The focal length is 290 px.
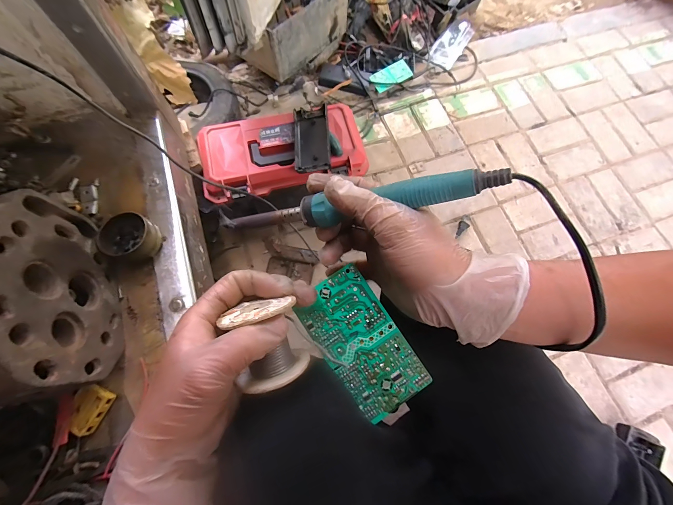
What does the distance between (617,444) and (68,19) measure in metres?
0.783

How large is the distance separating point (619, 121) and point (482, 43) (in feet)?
1.615

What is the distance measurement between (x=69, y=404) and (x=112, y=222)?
0.737 ft

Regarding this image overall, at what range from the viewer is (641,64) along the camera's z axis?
95.6cm

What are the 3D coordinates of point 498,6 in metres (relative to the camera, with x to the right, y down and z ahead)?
(0.600, -0.912, 1.087)

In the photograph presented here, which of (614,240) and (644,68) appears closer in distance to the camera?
(614,240)

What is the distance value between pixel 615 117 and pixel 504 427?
1083 millimetres

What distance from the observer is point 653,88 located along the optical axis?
3.052ft

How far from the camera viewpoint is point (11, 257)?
0.877 ft

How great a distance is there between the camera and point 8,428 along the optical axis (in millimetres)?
318

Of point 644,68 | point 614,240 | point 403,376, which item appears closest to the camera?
point 403,376

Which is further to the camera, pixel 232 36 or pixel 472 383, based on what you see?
pixel 232 36

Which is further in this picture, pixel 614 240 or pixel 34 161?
pixel 614 240

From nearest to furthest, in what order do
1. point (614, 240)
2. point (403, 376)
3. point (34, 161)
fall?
point (403, 376)
point (34, 161)
point (614, 240)

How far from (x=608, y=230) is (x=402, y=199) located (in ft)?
3.024

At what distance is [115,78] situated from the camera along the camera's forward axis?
42.8 cm

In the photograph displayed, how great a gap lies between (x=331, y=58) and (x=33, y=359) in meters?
1.037

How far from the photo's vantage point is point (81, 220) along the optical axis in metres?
0.370

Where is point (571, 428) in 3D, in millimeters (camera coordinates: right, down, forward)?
(222, 166, 277)

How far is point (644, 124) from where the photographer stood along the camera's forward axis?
0.901 meters

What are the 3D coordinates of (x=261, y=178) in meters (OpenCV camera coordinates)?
(-0.158, -0.154, 0.615)

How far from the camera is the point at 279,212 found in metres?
0.256

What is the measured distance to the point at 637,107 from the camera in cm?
91.8
